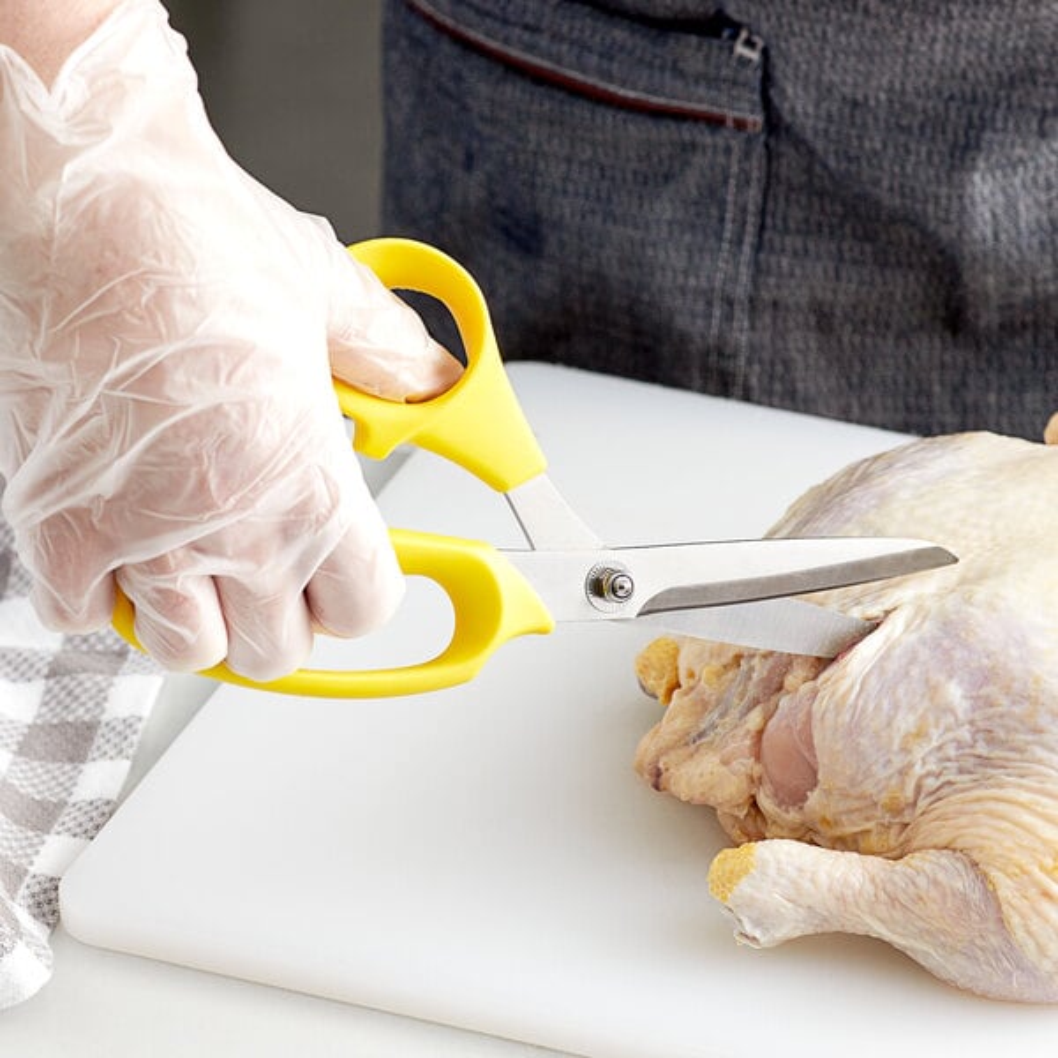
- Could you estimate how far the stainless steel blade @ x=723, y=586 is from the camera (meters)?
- ~0.733 m
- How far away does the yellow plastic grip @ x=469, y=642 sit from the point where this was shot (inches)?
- ~27.8 in
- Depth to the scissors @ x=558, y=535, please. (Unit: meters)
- ~0.732 m
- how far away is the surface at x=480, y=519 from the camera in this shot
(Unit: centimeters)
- ~91.4 cm
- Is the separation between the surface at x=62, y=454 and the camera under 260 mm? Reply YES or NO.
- NO
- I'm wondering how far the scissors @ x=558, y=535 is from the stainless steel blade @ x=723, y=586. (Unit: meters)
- ~0.046 m
